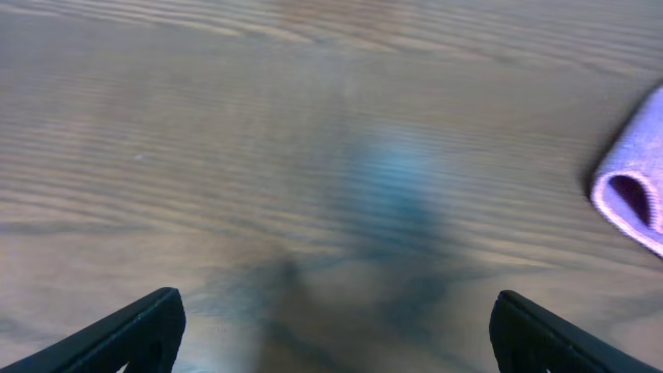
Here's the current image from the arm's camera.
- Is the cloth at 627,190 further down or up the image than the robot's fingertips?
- up
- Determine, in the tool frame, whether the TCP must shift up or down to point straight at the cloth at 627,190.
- down
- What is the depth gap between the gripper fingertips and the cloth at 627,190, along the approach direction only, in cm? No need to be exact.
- 13 centimetres
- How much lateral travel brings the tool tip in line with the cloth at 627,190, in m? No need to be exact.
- 0.20 metres right
